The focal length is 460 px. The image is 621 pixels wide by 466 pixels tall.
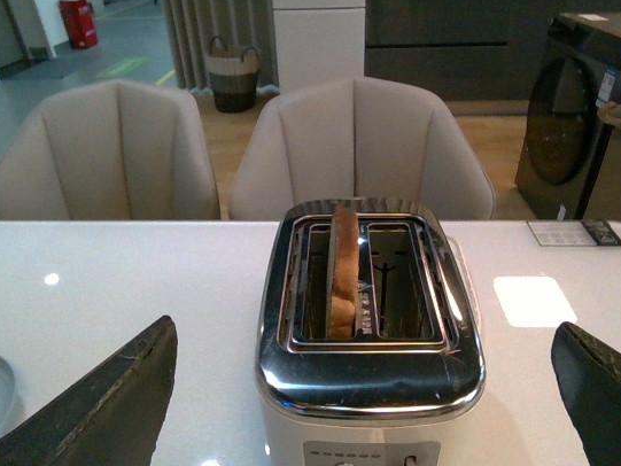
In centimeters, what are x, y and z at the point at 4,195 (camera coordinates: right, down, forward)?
(-58.8, -7.2, 89.0)

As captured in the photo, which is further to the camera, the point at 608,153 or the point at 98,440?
the point at 608,153

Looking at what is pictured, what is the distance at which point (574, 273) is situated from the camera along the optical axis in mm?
649

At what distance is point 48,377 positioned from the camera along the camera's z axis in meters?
0.520

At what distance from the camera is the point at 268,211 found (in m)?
0.863

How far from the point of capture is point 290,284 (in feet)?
1.171

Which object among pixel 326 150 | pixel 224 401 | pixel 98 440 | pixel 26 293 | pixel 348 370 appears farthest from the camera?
pixel 326 150

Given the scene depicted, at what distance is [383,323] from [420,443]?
204 mm

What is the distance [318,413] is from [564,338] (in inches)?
7.58

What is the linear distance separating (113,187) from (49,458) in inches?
40.19

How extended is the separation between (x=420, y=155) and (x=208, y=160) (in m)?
0.419

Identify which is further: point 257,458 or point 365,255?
point 257,458

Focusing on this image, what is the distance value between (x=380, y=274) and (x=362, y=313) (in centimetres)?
13.3

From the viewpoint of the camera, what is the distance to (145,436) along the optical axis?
0.086 meters

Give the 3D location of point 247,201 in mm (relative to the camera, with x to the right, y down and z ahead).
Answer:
(-114, -57, 836)

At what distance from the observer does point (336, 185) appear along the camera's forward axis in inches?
36.13

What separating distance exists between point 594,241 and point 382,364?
0.593 metres

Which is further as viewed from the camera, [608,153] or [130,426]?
[608,153]

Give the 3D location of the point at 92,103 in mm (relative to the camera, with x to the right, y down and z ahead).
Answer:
(-452, -268, 959)

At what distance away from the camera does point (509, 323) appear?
0.573 meters

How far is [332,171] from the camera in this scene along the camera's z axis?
0.909 metres

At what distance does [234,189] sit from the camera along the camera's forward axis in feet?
2.776

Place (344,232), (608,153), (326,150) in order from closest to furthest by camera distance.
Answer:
1. (344,232)
2. (326,150)
3. (608,153)
